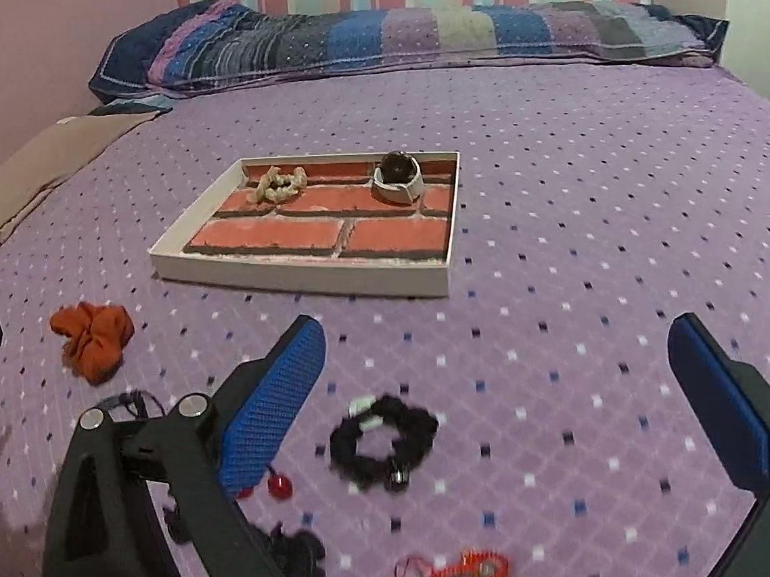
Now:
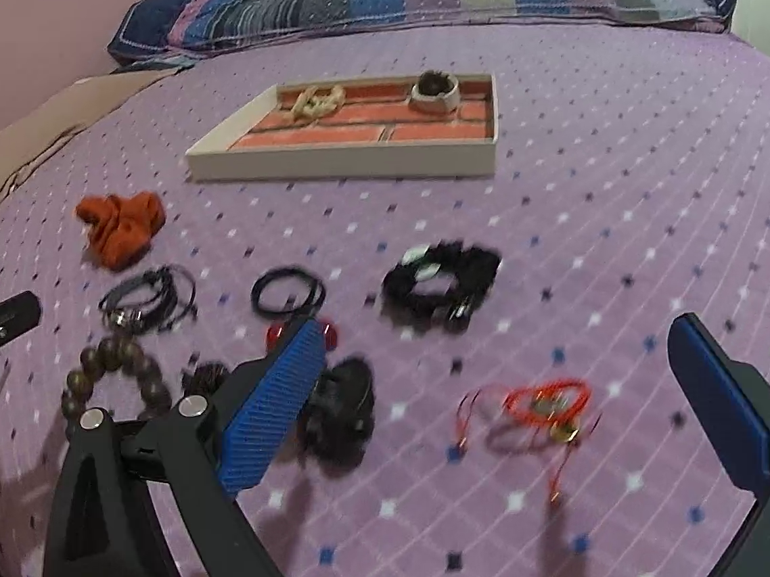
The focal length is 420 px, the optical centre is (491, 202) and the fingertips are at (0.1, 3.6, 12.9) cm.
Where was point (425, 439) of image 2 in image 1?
out of view
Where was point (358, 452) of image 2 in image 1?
out of view
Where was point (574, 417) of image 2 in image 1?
out of view
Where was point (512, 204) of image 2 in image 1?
[462, 337]
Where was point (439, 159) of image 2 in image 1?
[391, 279]
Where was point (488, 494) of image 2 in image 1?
out of view
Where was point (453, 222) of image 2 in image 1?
[401, 360]
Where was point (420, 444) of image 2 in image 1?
out of view
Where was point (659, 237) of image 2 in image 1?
[612, 375]
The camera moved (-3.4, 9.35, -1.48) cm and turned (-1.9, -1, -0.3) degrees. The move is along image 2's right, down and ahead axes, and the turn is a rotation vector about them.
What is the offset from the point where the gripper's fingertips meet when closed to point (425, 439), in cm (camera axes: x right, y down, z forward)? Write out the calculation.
Match in image 1: out of view, so can't triangulate
Estimated depth ~ 16.7 cm
Right of the camera ~ -3.0 cm
Down from the camera ~ 10.8 cm
From the fingertips = (right, down, depth) - fingertips = (-3.0, 10.8, 16.7) - (0.1, 3.6, 12.9) = (-3.1, 7.2, 3.8) cm
If I closed now, would that point be between the fingertips? no
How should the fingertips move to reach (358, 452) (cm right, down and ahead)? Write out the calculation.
Match in image 1: out of view, so can't triangulate
Estimated depth ~ 15.2 cm
Right of the camera ~ -5.8 cm
Down from the camera ~ 10.9 cm
From the fingertips = (right, down, depth) - fingertips = (-5.8, 10.9, 15.2) - (0.1, 3.6, 12.9) = (-5.9, 7.3, 2.3) cm
If I closed now, would that point be between the fingertips? no
